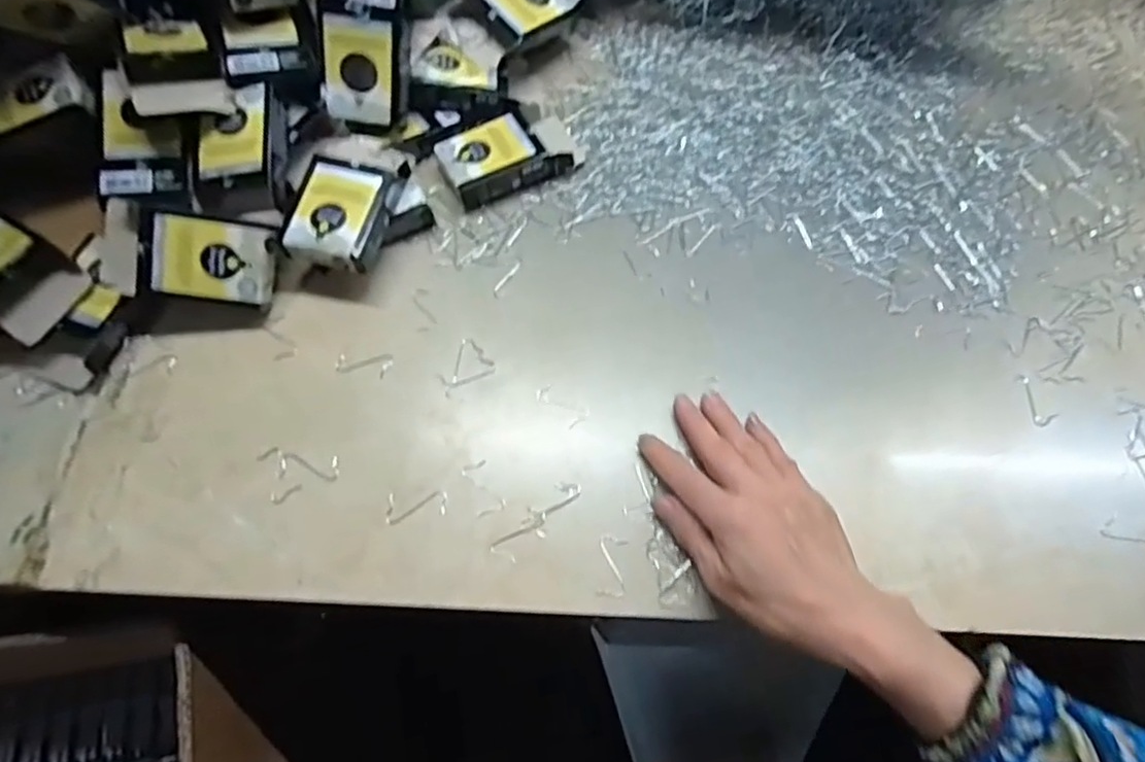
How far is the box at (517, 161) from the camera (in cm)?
48.4
